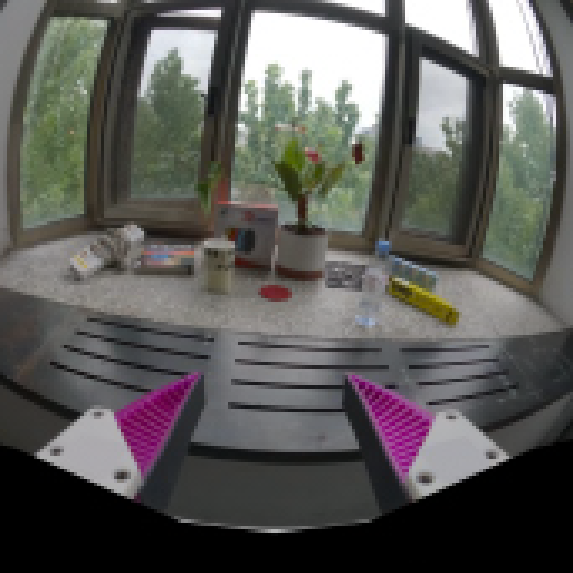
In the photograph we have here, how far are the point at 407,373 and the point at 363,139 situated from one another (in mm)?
1030

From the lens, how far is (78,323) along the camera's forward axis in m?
0.548

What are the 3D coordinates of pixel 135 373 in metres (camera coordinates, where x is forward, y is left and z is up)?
(0.464, 0.270, -0.162)

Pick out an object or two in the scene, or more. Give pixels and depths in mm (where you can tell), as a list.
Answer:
- windowsill [102,289]: 711 mm
- sill [68,296]: 636 mm
- clear bottle [370,293]
- small pale cup [219,266]: 768 mm
- potted plant [303,222]: 947 mm

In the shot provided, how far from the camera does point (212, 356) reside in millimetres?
555

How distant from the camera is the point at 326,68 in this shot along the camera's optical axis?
1009mm

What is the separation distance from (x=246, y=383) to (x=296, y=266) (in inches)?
19.55

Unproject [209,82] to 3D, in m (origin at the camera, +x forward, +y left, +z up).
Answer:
(0.914, 0.297, 0.797)

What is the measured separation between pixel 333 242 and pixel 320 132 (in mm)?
507

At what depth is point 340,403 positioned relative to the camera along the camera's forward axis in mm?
482

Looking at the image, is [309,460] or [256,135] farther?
[256,135]

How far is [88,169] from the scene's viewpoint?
1027 mm

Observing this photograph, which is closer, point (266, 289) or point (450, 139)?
point (266, 289)

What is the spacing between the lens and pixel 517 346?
0.672 m

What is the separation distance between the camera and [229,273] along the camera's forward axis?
793mm

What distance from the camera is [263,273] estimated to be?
0.978m

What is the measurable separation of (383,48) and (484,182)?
825mm

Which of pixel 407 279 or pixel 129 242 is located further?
pixel 407 279
